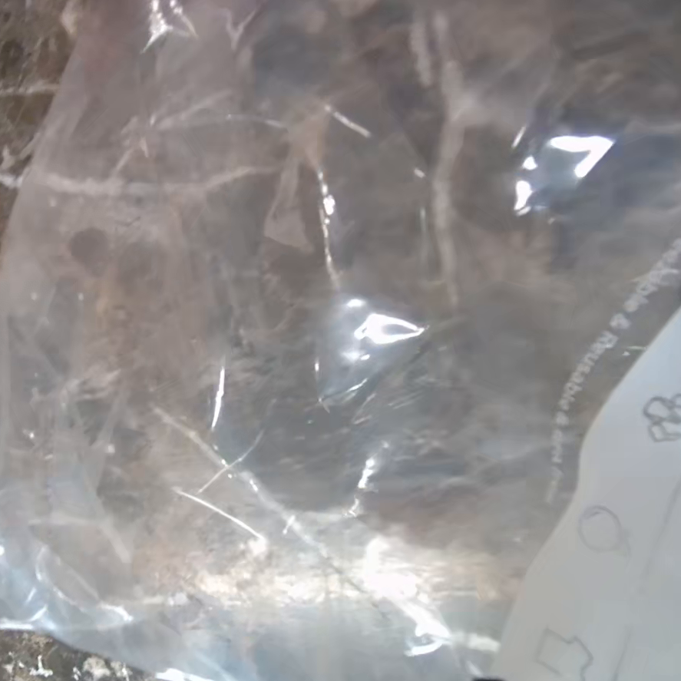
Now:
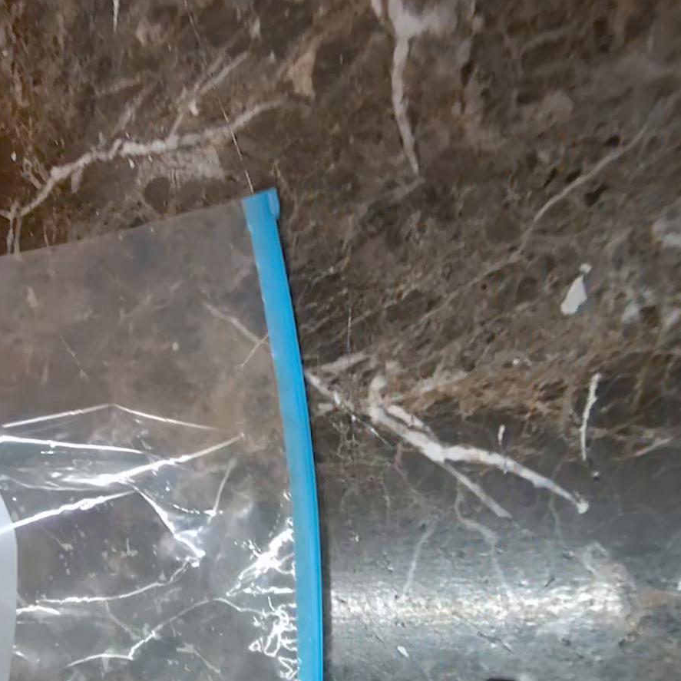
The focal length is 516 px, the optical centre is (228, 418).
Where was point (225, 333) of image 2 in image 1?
[179, 447]
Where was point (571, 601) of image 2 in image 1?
out of view
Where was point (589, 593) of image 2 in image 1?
out of view
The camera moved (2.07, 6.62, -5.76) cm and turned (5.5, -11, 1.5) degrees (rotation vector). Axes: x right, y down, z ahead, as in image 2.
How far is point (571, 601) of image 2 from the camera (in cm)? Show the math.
In image 1: out of view, so can't triangulate
Estimated depth ≈ 18.7 cm
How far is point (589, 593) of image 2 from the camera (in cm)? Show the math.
In image 1: out of view, so can't triangulate
Estimated depth ≈ 18.3 cm
